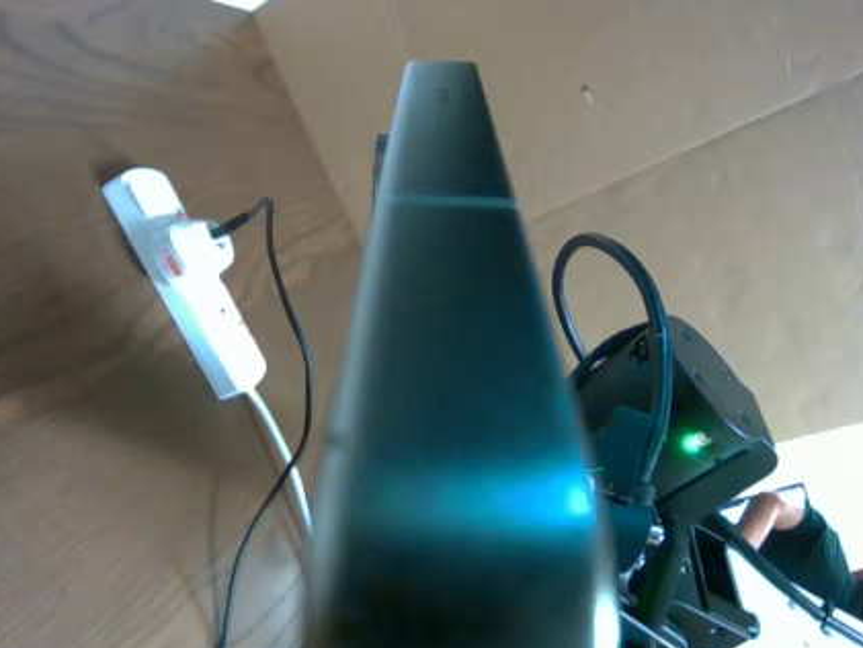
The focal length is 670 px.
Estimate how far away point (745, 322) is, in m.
0.839
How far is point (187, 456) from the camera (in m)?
0.528
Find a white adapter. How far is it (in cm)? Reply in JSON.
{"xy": [185, 257], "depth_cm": 52.8}
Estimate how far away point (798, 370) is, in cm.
83.7
